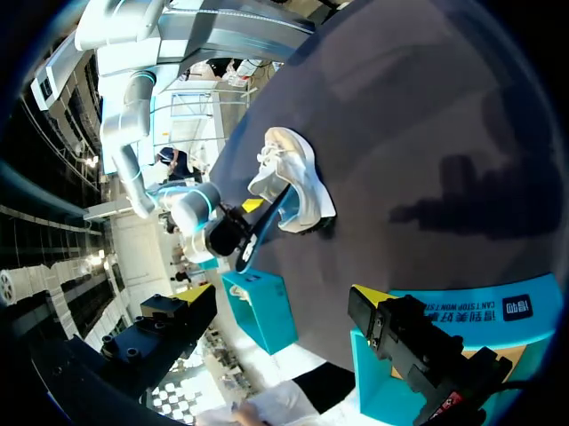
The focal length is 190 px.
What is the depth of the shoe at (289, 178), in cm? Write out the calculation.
Real size ≈ 15.2 cm
Opposite edges: (251, 193), (315, 169)
Apparent size = √((315 - 251)² + (193 - 169)²) = 68 px
Distance = focal length × real size / apparent size = 190 × 15.2 / 68 = 42.5 cm
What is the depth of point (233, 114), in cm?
250.1
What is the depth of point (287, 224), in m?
0.387
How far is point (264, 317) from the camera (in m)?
0.586
